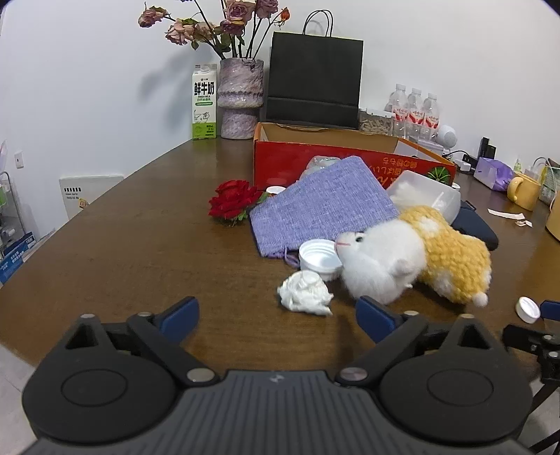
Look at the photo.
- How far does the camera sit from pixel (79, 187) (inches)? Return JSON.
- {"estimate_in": 36.0}
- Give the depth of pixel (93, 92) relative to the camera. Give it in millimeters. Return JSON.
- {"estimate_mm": 716}
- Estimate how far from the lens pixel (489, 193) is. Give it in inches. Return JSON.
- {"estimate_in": 19.7}
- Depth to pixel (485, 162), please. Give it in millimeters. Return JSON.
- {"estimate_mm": 555}
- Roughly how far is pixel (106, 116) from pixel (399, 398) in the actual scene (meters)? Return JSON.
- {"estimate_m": 1.115}
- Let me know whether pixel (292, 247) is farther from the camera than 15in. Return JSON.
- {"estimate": false}
